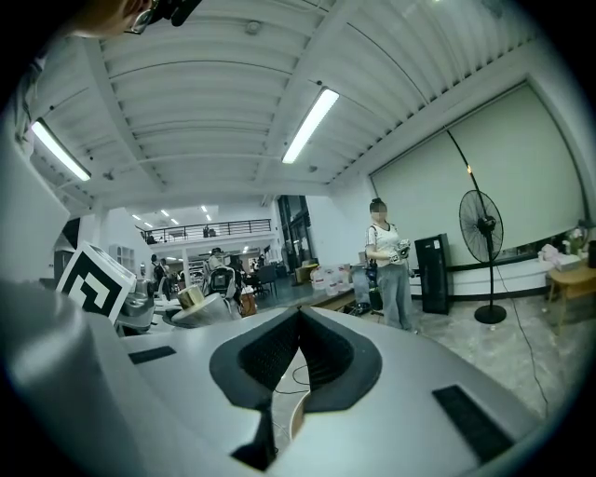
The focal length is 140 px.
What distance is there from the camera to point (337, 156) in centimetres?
241.6

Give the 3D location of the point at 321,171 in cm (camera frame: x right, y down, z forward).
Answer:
(49.3, -144.5, 290.4)

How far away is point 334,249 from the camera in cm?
374.7

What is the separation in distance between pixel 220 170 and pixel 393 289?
10.003 ft

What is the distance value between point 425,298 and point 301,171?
307.4 centimetres

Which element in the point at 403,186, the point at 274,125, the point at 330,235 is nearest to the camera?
the point at 274,125

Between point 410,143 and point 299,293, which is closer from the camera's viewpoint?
point 410,143

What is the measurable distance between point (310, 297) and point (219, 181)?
2.959 metres

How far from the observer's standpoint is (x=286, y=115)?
1340 millimetres

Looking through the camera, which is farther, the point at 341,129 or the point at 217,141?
the point at 341,129

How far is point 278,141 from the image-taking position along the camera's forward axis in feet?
5.881

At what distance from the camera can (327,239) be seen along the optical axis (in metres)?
3.983

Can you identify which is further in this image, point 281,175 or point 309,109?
point 281,175

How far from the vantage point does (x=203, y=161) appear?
71.50 inches

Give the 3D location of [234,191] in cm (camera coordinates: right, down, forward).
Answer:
(-127.7, -90.8, 254.6)

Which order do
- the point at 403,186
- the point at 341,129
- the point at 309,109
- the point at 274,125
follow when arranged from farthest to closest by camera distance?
1. the point at 403,186
2. the point at 341,129
3. the point at 274,125
4. the point at 309,109

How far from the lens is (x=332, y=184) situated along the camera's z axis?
339.9cm

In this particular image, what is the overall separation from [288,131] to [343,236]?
8.450ft

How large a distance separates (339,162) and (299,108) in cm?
154.4

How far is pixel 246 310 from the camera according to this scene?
1984 millimetres

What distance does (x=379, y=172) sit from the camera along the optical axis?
248.6cm

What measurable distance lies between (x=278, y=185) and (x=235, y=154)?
4.217ft

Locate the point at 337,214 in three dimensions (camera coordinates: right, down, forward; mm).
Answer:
(982, -588, 3511)
